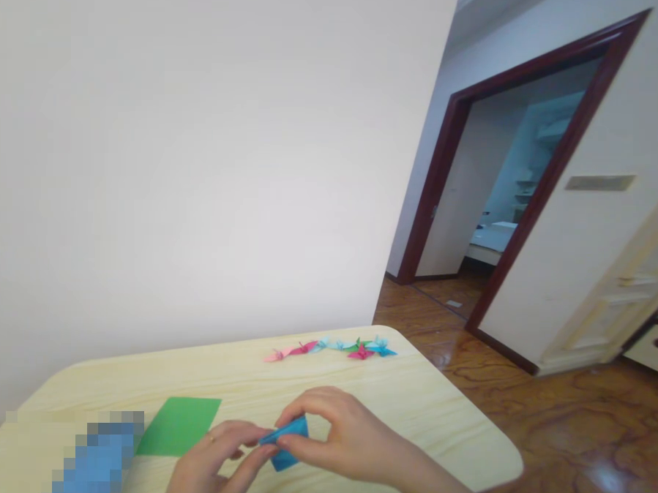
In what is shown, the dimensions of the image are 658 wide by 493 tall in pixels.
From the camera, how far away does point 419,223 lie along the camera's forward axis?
7.595 ft

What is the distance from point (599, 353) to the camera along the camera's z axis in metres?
1.423

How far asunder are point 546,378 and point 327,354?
150.5 cm

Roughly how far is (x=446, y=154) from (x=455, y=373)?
2097mm

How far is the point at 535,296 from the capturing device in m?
1.384

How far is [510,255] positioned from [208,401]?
1747mm

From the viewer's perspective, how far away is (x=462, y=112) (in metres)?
1.914

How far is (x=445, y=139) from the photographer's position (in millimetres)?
1990

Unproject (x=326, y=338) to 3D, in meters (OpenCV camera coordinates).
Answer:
(-0.007, 0.310, 0.575)

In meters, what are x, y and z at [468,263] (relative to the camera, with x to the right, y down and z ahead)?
(1.599, 0.273, 2.841)

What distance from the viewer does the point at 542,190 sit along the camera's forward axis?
1.331m

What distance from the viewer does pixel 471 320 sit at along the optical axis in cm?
172.8

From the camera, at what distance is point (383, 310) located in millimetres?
1916

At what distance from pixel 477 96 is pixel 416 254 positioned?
167.9 cm

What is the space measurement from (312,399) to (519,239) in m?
1.691

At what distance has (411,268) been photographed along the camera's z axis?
8.151 feet

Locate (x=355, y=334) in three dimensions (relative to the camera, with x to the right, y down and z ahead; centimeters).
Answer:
(6.4, 30.3, 58.9)

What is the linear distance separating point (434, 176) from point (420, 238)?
73.9 cm
